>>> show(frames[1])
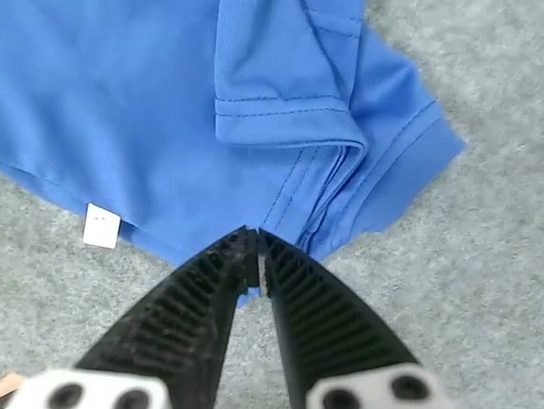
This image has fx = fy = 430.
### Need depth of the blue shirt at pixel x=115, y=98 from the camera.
188 mm.

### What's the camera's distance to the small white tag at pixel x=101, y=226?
207 mm from the camera.

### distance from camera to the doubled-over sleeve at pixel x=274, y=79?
I'd say 178 mm.

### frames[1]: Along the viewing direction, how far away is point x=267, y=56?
About 175 mm from the camera.

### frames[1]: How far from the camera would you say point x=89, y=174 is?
Maybe 197 mm.

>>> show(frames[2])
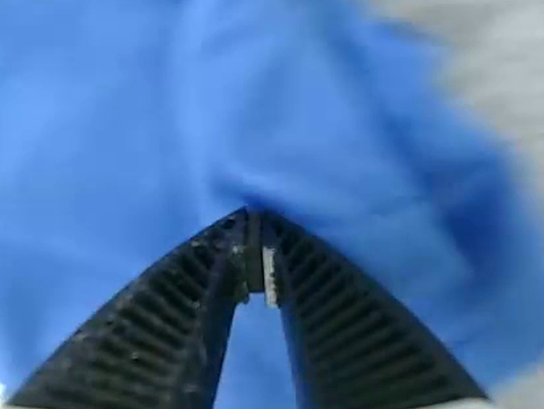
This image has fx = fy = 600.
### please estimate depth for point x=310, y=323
Roughly 101 mm.

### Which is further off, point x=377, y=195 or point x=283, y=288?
That's point x=377, y=195.

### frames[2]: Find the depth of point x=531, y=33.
I'd estimate 134 mm.

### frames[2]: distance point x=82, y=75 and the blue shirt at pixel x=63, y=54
~6 mm

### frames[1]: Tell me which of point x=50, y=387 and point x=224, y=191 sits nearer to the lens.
The closer one is point x=50, y=387.

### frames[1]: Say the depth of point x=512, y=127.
About 203 mm.

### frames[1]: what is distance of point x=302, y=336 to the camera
I'd estimate 92 mm.

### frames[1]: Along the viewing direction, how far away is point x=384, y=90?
Close to 189 mm.

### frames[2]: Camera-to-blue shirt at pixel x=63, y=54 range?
Roughly 139 mm from the viewpoint.

